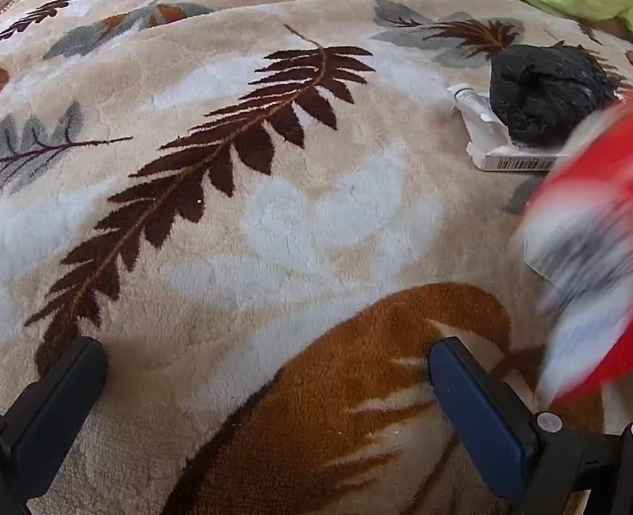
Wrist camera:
Q1. Which sits in front relative to the camera, the spot at [541, 387] or the small white box @ [493, 140]?
A1. spot at [541, 387]

Q2. Calculate the distance from the leaf-print blanket @ [208, 220] to the small white box @ [493, 140]. Use centimetres. No need to be exact.
A2. 13

Q3. The spot at [50, 58] to the spot at [335, 378], how far in centimetres? No need to be exact.
A3. 27

Q4. How far is the leaf-print blanket @ [208, 220] from where the picture was taken in centimetres? No need to be exact.
A4. 13

Q5. Tell me how far into the scene the spot at [64, 123] sits, measured from the camera. Use centimetres. No need to be exact.
A5. 16

Q6. Farther one, the spot at [298, 351] or the spot at [404, 489]?
A6. spot at [298, 351]

Q7. Guess how far the spot at [335, 378] is from the lens. Use centimetres. No need to be exact.
A7. 11

Q8. Does the spot at [79, 297] fall at a range of less than 20 cm from the camera?
A8. Yes

